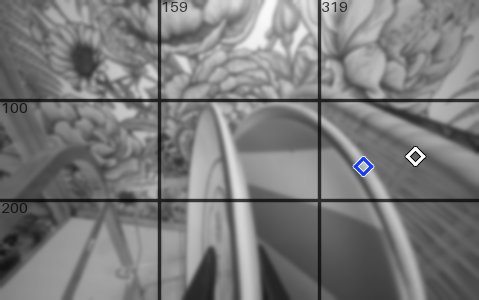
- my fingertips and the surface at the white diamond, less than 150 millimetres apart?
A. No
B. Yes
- B
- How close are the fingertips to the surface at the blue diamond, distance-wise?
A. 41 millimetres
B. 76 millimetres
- B
